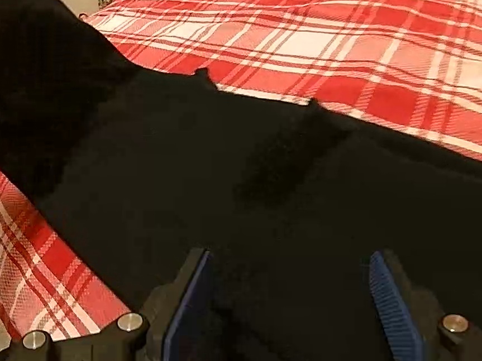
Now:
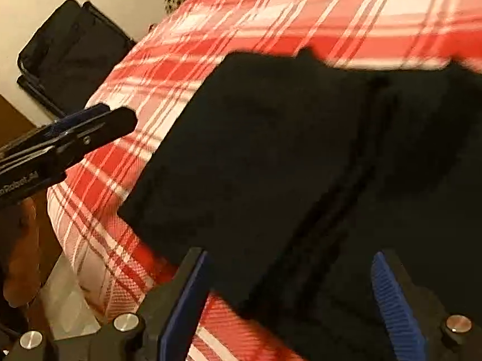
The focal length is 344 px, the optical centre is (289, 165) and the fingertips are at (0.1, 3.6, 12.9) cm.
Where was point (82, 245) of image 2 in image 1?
out of view
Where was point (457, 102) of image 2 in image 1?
[313, 137]
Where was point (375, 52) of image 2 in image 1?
[262, 84]
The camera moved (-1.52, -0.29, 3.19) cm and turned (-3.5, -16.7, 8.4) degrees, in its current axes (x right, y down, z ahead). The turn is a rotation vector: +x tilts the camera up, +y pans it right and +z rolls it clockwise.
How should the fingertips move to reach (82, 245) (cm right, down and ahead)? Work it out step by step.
Same point in image 1: out of view, so can't triangulate
Estimated depth: about 28.2 cm
Right of the camera: about -20.1 cm
Down from the camera: about 7.7 cm
From the fingertips = (right, down, depth) - fingertips = (-20.1, 7.7, 28.2) - (0.1, 3.6, 12.9) = (-20.2, 4.1, 15.3) cm
Would the fingertips close on that exact spot? no
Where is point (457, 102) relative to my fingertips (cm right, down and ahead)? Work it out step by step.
Same point in image 1: (313, 137)
Lens distortion: too large to triangulate
Estimated depth: about 14.7 cm
Right of the camera: about 8.0 cm
Down from the camera: about -3.0 cm
From the fingertips = (right, down, depth) - fingertips = (8.0, -3.0, 14.7) - (0.1, 3.6, 12.9) = (7.9, -6.6, 1.8) cm
Would the fingertips close on that exact spot? no
